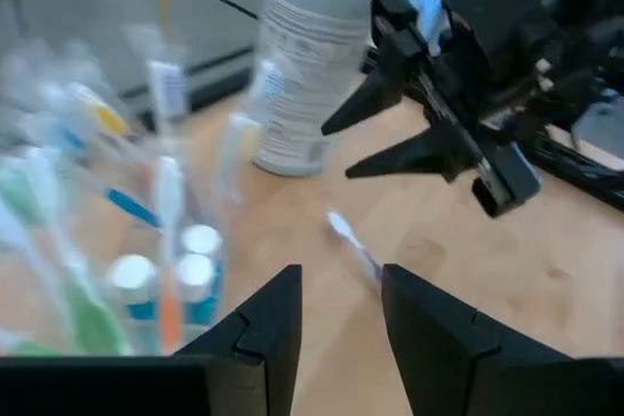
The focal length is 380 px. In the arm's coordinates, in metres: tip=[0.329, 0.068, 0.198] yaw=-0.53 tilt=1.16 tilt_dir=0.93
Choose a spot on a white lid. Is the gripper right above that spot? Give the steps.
White lid: pixel (193, 272)
Spot straight below the gripper: below the image
Gap right in the image ~ -0.052 m
Gap up in the image ~ 0.066 m
Image right, in the arm's axes = (cos(yaw), sin(yaw)) = (cos(-0.53), sin(-0.53)) = (0.863, -0.506)
Image up, in the arm's axes = (-sin(yaw), cos(yaw)) = (0.506, 0.863)
Move = gap right * image right + gap up * image up = -0.052 * (0.863, -0.506) + 0.066 * (0.506, 0.863) = (-0.011, 0.083) m
Goal = tip + move = (0.329, 0.068) + (-0.011, 0.083) = (0.318, 0.151) m
Distance to move = sqrt((-0.011)**2 + 0.083**2) = 0.084 m
Lined up (within 0.02 m)? 0.084 >= 0.02, so no
